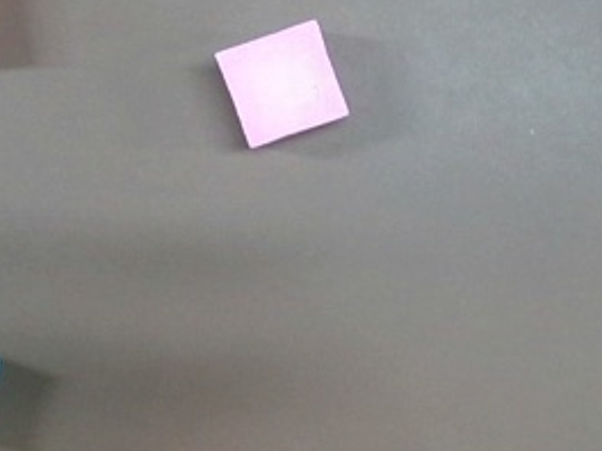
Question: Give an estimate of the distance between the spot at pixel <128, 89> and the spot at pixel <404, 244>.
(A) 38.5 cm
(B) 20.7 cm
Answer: (B) 20.7 cm

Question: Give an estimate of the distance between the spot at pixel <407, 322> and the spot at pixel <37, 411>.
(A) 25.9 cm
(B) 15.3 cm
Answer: (A) 25.9 cm

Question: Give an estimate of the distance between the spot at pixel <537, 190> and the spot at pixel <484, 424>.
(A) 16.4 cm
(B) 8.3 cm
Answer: (A) 16.4 cm

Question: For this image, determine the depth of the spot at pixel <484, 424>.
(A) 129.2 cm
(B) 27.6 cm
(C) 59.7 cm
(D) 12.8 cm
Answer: (C) 59.7 cm

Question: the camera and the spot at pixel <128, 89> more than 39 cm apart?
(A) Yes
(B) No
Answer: (A) Yes

